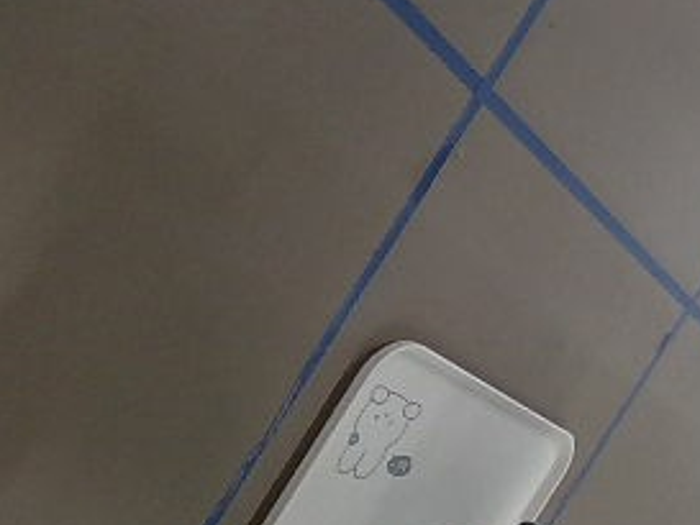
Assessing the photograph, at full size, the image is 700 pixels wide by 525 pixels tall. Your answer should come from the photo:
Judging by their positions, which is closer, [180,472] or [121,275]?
[121,275]

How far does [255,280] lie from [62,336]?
11.2 centimetres

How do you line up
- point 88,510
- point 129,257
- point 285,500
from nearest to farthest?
point 129,257 < point 88,510 < point 285,500

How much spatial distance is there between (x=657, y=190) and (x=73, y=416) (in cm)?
48.1

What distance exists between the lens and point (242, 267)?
2.067 feet

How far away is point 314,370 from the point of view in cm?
70.5

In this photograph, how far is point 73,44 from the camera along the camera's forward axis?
0.51 meters

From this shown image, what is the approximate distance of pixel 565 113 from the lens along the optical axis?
763 mm

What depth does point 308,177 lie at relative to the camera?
635 mm

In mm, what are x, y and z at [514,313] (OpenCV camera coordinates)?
(114, 35, 824)

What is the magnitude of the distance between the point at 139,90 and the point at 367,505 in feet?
1.20

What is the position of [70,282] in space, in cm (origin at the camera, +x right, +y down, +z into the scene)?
(-12.8, 1.0, 56.1)

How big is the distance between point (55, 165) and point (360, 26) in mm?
174

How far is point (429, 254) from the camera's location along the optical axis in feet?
2.40

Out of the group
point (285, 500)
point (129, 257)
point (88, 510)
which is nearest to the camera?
point (129, 257)

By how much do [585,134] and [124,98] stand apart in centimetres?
35.5

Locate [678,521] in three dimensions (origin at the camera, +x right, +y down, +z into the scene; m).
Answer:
(0.345, 0.271, 1.211)

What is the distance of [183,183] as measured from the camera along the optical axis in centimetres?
58.1

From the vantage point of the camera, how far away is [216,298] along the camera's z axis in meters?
0.63

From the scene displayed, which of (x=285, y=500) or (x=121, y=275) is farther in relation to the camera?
(x=285, y=500)

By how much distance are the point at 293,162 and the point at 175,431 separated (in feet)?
0.52

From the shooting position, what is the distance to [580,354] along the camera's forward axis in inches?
35.89

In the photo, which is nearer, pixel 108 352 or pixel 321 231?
pixel 108 352
